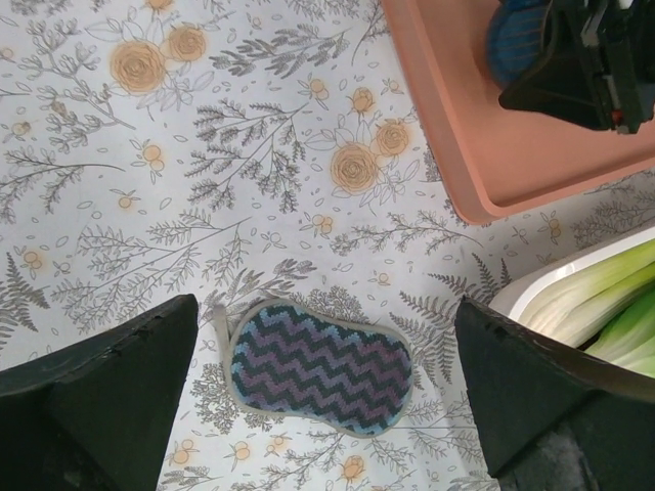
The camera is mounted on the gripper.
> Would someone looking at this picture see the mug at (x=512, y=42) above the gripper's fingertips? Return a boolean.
True.
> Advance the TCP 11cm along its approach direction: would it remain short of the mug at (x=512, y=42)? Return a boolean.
True
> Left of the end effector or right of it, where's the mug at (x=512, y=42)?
Right, no doubt.
